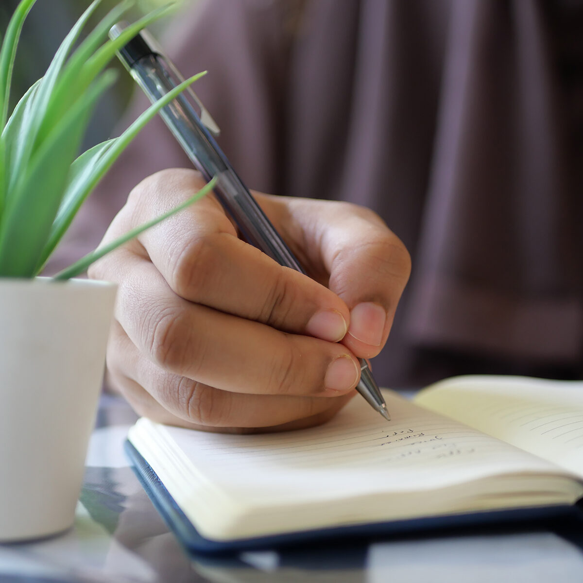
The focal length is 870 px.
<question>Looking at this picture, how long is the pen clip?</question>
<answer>Approx. 1.6 inches</answer>
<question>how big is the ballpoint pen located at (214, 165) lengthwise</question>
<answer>Approx. 5.3 inches</answer>
